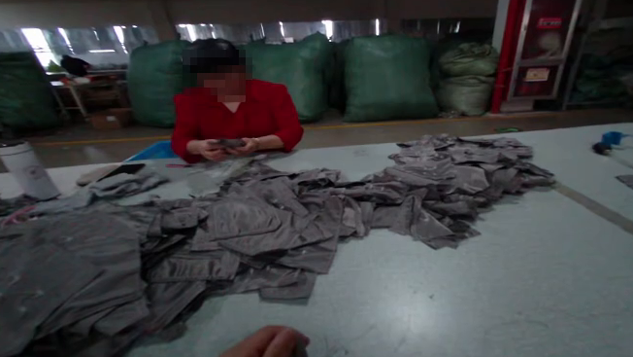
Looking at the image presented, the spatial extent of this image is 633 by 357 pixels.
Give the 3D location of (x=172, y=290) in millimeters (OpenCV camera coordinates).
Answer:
(-211, 216, 513)

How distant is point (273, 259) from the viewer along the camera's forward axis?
58.0cm

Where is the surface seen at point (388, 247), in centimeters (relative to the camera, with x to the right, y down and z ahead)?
(14.5, 17.8, 61.0)

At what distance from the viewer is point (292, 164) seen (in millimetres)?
1066

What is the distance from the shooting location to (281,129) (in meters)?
1.196

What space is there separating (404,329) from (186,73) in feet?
3.782

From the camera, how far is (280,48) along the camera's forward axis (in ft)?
12.637

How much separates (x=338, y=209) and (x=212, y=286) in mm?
282

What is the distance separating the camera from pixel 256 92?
45.64 inches

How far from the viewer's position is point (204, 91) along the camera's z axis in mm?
1098

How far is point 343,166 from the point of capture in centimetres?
103.0

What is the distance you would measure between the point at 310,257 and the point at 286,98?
87.1cm

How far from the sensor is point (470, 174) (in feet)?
2.420

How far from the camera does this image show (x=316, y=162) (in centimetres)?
108.7

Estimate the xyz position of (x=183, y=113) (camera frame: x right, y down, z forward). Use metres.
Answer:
(-0.492, -0.327, 1.150)
